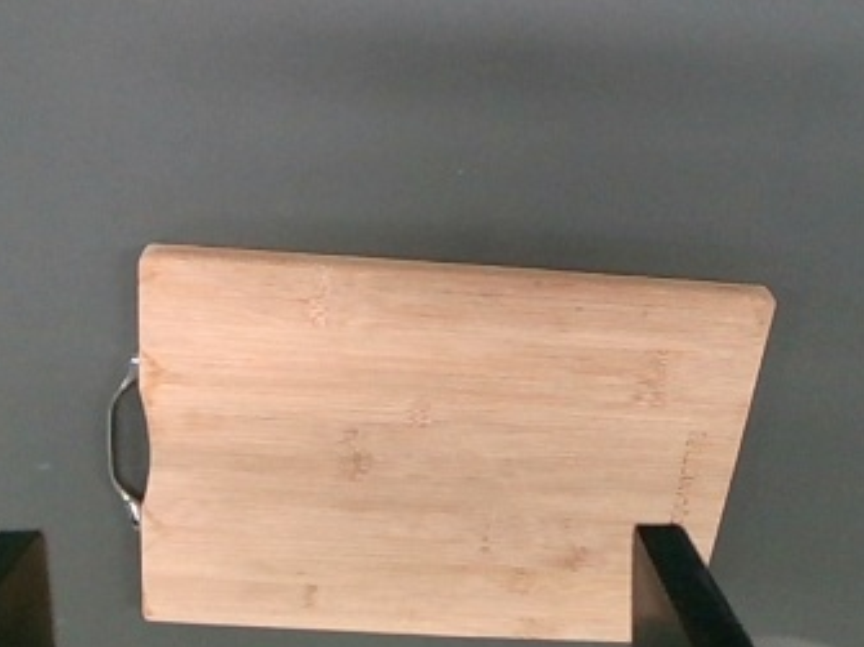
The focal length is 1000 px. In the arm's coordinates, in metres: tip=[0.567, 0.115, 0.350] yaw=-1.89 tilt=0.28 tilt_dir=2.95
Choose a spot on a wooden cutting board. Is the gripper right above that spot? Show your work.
Wooden cutting board: at (395, 447)
Where the gripper would land: (357, 88)
Error right in the picture ≈ 0.013 m
Error up in the picture ≈ -0.200 m
Picture right, in the arm's axes = (cos(yaw), sin(yaw)) = (cos(-1.89), sin(-1.89)) = (-0.314, -0.949)
Picture up, in the arm's axes = (-sin(yaw), cos(yaw)) = (0.949, -0.314)
Move = error right × picture right + error up × picture up = 0.013 × (-0.314, -0.949) + (-0.200) × (0.949, -0.314) = (-0.194, 0.050) m
Target = tip + move = (0.567, 0.115) + (-0.194, 0.050) = (0.373, 0.165) m
Distance to move = √((-0.194)² + 0.050²) = 0.200 m
Lined up (within 0.02 m)? 0.200 ≥ 0.02, so no
